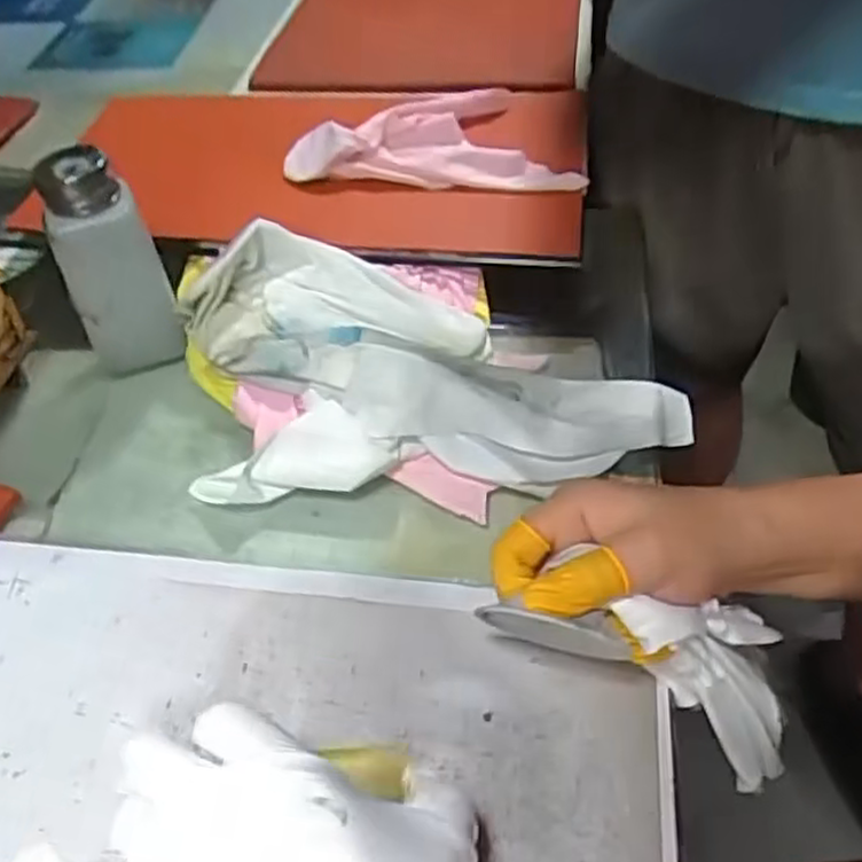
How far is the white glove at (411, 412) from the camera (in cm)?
44.1
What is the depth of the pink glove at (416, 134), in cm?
59.5
